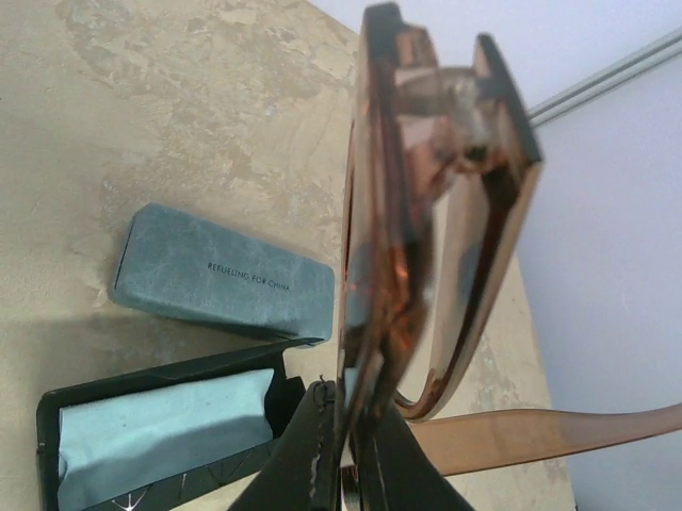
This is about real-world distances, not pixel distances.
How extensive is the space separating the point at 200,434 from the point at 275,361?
0.07 metres

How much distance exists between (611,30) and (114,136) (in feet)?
2.23

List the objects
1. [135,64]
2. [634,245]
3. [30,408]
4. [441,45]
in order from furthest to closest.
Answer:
[634,245] → [441,45] → [135,64] → [30,408]

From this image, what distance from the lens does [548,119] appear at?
758 mm

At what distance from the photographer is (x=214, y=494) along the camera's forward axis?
0.890 ft

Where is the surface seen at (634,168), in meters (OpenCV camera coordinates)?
(0.463, -0.140, 0.653)

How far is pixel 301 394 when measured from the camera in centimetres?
30.5

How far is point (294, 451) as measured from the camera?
2.46 inches

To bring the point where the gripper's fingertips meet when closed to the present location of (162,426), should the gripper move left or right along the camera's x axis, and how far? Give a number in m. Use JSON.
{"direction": "left", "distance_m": 0.113}

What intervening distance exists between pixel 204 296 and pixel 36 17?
0.23 metres

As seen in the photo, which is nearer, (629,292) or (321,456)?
(321,456)

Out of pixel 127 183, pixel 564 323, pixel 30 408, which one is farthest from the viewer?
pixel 564 323

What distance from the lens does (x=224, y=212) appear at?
0.34 meters

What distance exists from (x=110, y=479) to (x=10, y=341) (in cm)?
9.5

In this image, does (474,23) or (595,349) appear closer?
(474,23)

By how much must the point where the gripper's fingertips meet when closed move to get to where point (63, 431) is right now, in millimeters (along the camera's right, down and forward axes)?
(-148, 58, 121)

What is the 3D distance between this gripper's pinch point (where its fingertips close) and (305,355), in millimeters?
264

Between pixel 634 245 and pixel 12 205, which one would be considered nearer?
pixel 12 205

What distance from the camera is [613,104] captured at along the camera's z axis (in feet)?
2.25

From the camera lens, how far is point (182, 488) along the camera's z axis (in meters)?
0.23

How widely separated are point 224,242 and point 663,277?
0.64 metres

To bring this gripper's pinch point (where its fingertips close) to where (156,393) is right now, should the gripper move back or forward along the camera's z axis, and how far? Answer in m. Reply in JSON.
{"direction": "forward", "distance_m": 0.153}

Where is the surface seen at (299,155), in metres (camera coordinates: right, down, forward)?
(-0.043, -0.102, 0.419)

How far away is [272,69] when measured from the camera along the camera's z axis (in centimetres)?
42.8

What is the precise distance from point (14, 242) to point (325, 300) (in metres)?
0.21

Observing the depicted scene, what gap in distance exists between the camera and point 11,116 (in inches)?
10.06

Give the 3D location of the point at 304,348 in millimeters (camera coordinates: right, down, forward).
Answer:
(-32, 78, 353)
